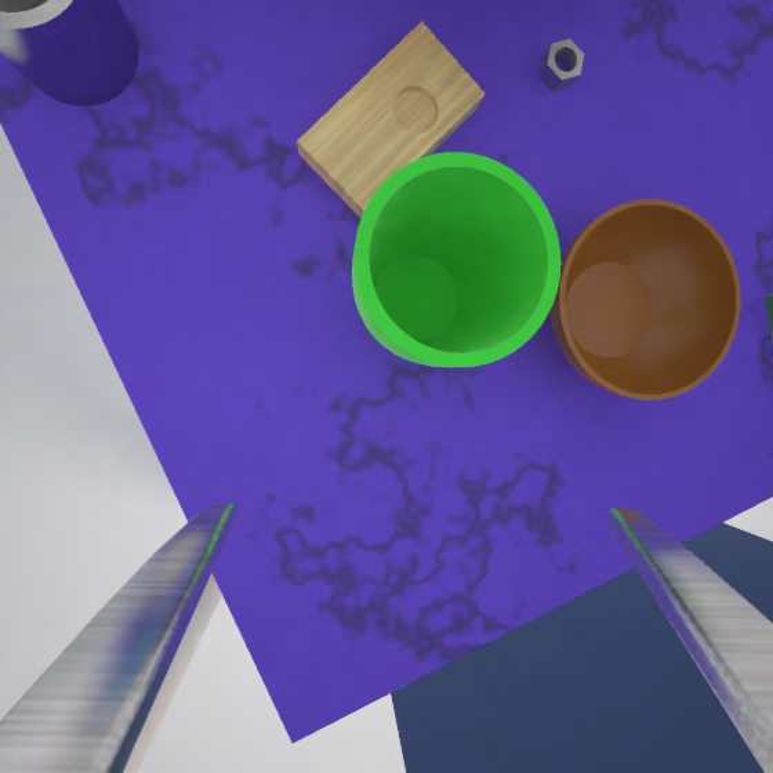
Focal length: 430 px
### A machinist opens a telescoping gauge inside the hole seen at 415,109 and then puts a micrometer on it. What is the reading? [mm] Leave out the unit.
19

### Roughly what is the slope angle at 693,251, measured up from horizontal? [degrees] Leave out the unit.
68

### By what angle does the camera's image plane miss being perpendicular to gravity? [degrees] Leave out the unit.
8

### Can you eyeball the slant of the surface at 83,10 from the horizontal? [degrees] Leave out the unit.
90

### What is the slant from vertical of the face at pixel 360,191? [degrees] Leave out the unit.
90

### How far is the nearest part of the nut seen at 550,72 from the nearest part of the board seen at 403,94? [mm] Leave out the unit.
33

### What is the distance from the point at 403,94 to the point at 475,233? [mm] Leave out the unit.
74

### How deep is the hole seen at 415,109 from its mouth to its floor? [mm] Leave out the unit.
3

